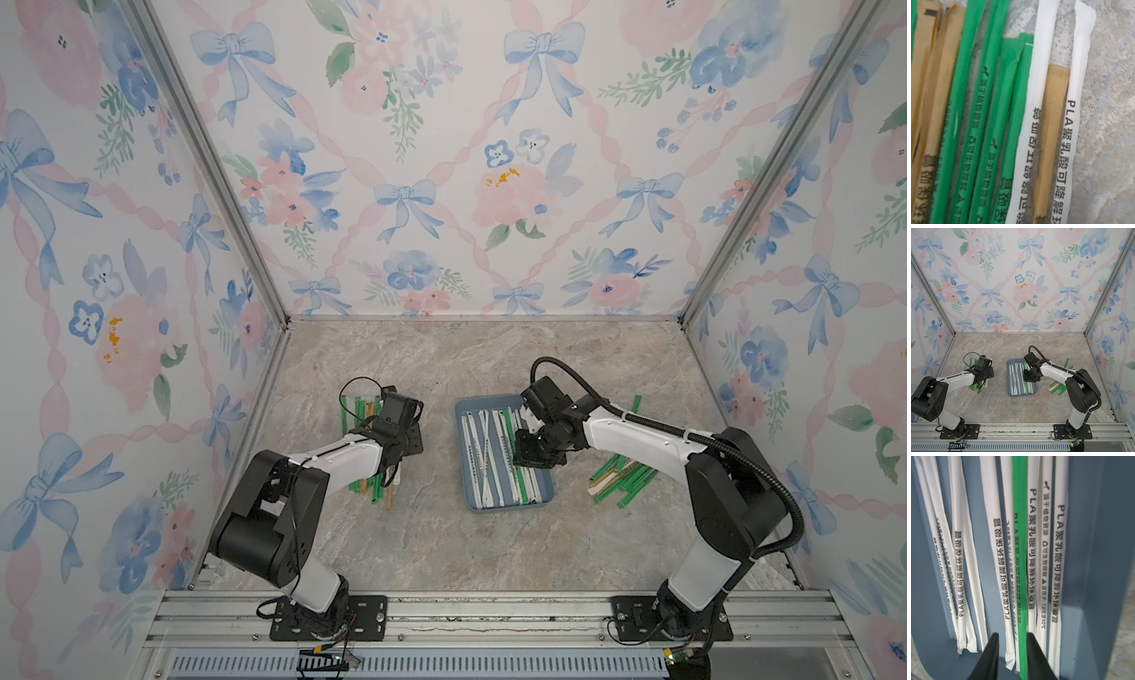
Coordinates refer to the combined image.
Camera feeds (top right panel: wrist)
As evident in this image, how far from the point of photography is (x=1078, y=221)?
0.107 meters

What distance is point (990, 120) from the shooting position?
0.396 ft

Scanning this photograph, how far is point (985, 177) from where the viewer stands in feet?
0.374

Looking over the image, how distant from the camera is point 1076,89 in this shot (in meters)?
0.119

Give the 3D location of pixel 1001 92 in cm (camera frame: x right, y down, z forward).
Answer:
(-1.0, -1.0, 12.2)

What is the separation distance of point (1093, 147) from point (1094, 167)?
1.1 cm

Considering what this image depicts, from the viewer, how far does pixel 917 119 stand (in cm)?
12.9

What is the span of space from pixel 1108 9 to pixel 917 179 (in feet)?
0.477

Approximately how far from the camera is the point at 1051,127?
0.115m

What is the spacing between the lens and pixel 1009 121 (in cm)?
12.1

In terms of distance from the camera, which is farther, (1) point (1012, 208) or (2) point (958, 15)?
(2) point (958, 15)

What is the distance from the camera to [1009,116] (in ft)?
0.403

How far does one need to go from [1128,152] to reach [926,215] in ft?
0.371

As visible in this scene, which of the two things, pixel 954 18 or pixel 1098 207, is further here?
pixel 954 18

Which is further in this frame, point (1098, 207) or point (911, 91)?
point (911, 91)

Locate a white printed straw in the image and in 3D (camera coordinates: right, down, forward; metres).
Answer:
(1069,155), at (0.027, 0.024, 0.113)

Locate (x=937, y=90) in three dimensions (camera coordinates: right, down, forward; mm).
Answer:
(-43, -11, 128)
